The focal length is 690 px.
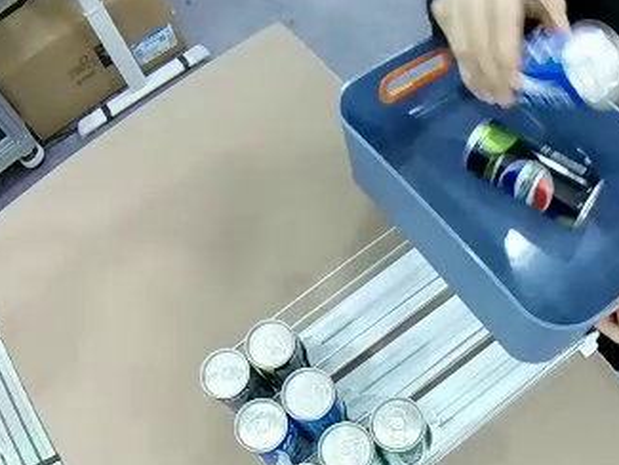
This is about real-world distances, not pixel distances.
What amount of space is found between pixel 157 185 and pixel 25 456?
45.5 centimetres

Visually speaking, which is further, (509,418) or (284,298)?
(284,298)

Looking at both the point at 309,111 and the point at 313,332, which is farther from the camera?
the point at 309,111

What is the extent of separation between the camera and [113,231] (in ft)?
3.042

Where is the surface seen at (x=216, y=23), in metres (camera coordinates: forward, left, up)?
(2.296, 0.330, 0.724)

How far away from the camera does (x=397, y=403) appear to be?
0.612 meters

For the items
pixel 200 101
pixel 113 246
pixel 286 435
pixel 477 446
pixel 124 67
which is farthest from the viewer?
pixel 124 67

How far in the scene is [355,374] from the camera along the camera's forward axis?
76.9cm

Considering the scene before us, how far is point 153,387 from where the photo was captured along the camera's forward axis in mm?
814

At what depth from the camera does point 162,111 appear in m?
1.007

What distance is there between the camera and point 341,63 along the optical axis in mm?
2120

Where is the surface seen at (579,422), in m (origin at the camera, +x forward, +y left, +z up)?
(0.701, -0.300, -0.208)

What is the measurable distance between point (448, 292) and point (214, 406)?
1.014 feet

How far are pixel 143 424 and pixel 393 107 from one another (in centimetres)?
47.4

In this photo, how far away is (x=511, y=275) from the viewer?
1.902 feet

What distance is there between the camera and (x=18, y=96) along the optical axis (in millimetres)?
1998

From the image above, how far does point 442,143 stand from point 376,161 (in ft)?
0.406

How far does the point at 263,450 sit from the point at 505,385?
290 millimetres

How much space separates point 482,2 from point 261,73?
0.546 metres

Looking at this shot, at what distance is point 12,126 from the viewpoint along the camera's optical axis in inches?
77.19

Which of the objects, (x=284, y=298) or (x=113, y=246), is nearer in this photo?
(x=284, y=298)

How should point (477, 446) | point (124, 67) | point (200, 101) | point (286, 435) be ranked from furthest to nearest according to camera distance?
point (124, 67) → point (200, 101) → point (477, 446) → point (286, 435)

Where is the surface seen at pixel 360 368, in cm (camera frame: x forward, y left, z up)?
(77.0, -5.8, -15.5)
